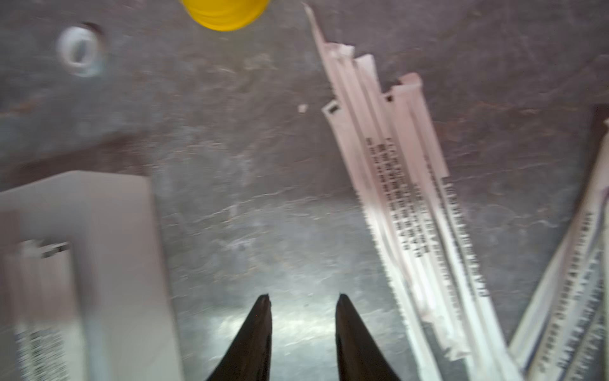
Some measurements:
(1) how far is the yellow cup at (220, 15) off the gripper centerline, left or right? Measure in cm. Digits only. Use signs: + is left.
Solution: +7.3
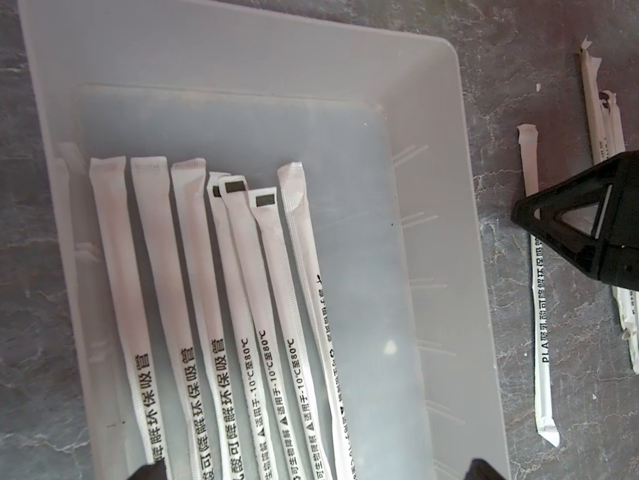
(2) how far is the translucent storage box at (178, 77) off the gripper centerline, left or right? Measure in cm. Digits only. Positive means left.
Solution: +6.4
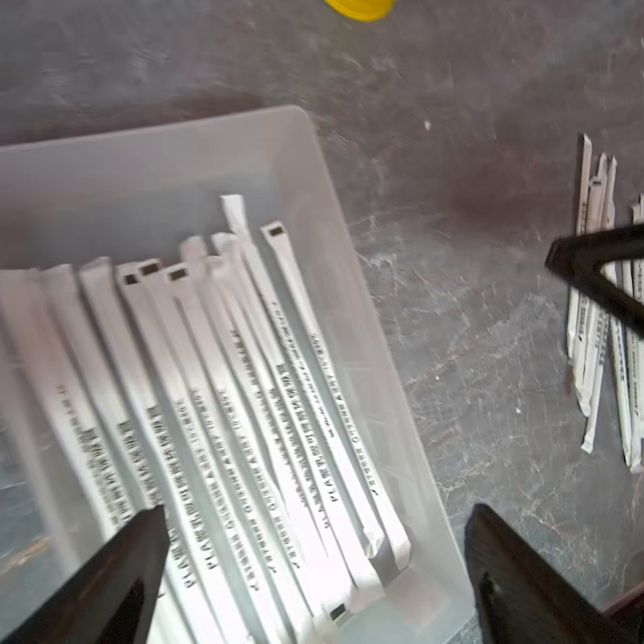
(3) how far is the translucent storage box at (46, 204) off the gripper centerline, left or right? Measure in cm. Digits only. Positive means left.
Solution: +14.4
